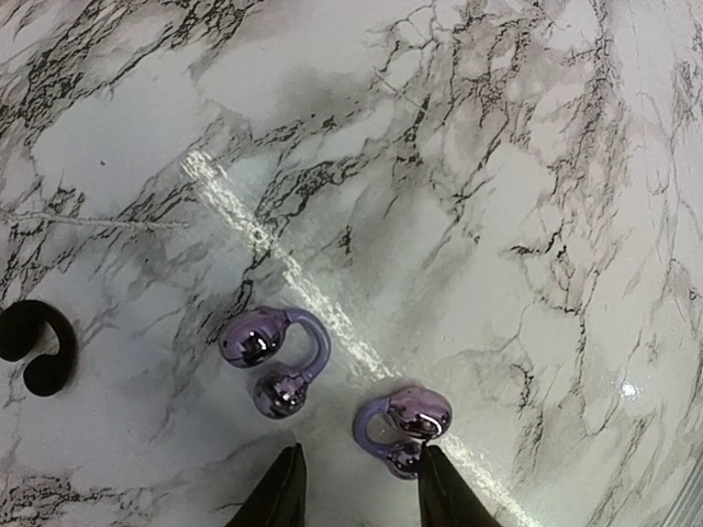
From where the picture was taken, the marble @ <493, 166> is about 12.1 cm away.
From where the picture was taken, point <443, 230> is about 11.4 cm away.
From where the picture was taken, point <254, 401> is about 9.2 cm away.
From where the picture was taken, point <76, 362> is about 8.3 cm away.
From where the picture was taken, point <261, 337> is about 8.4 cm away.
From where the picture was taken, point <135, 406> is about 8.7 cm away.
